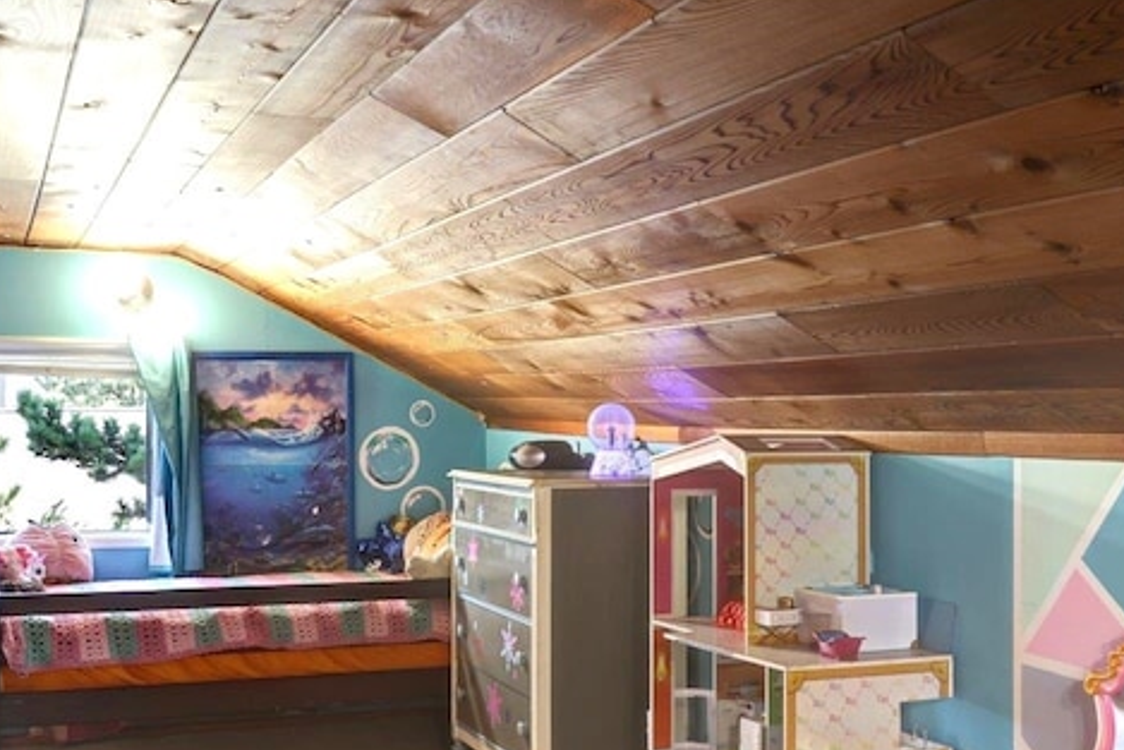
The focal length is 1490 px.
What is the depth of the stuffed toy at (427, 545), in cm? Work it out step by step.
Opposite edges: (431, 513), (431, 578)
Physical span ≈ 23.8 cm
Span in pixels = 578 - 513 = 65 px
Depth = focal length × physical span / span in pixels = 1490 × 23.8 / 65 = 545.6 cm
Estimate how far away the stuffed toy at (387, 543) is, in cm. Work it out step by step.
Opposite edges: (393, 514), (392, 572)
Physical span ≈ 24.4 cm
Span in pixels = √((393 - 392)² + (572 - 514)²) = 58 px
Depth = focal length × physical span / span in pixels = 1490 × 24.4 / 58 = 626.8 cm
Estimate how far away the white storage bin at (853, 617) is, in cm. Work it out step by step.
Opposite edges: (801, 619), (918, 619)
Physical span ≈ 26.3 cm
Span in pixels = 918 - 801 = 117 px
Depth = focal length × physical span / span in pixels = 1490 × 26.3 / 117 = 334.9 cm
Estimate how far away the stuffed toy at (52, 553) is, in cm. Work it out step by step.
Opposite edges: (10, 544), (88, 544)
Physical span ≈ 30.2 cm
Span in pixels = 88 - 10 = 78 px
Depth = focal length × physical span / span in pixels = 1490 × 30.2 / 78 = 576.9 cm
